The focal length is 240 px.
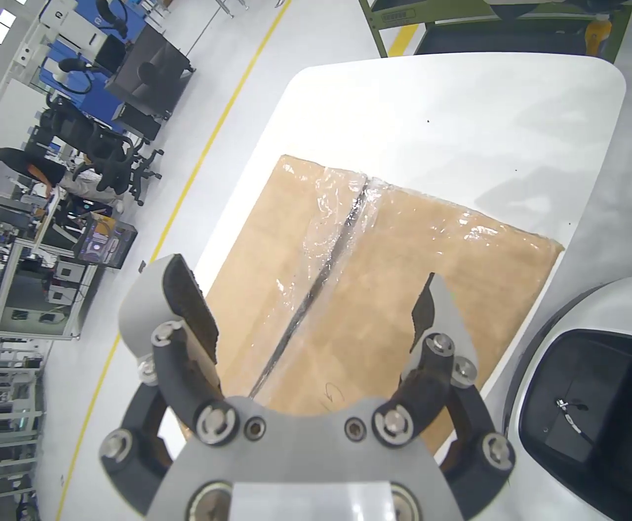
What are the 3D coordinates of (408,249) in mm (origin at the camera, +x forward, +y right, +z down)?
(155, 66, -8)

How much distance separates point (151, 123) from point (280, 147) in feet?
10.851

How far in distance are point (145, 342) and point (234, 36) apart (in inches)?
136.72

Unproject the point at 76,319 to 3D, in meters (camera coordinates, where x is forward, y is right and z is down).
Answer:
(2.588, -2.715, 0.678)

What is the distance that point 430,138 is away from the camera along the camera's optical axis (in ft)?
1.104

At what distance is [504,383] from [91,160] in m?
3.153

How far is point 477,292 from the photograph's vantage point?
0.423ft

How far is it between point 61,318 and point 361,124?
12.089 ft

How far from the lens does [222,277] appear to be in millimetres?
253

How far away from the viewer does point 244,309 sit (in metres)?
0.222

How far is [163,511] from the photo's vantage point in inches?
1.72

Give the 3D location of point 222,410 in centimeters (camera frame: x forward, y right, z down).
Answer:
(6.0, -2.2, 3.9)

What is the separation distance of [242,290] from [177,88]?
3.631 metres

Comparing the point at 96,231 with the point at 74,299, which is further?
the point at 74,299

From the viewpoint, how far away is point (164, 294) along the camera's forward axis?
86 mm

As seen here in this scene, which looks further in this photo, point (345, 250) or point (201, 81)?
point (201, 81)

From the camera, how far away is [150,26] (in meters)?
2.321

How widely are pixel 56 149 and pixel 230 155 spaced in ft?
6.941

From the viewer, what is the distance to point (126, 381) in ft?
5.964

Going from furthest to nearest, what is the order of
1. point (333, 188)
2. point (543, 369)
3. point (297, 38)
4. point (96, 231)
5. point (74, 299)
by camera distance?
point (74, 299), point (96, 231), point (297, 38), point (543, 369), point (333, 188)

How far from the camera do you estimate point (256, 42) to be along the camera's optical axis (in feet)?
6.773

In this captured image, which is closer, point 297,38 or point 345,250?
point 345,250

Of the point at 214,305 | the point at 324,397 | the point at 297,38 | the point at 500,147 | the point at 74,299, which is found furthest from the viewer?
the point at 74,299
